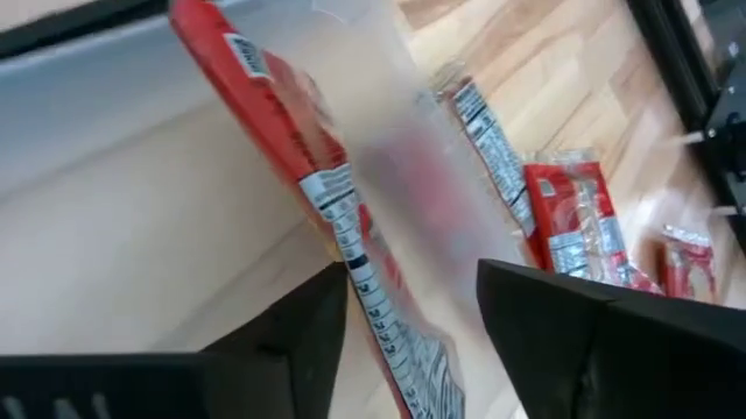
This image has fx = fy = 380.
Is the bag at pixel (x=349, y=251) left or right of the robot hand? Left.
